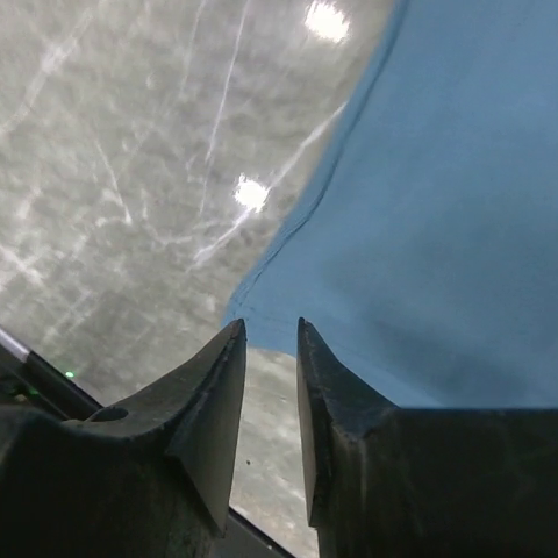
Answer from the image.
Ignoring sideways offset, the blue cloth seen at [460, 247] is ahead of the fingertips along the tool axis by 0.045 m.
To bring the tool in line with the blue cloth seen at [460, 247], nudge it right.
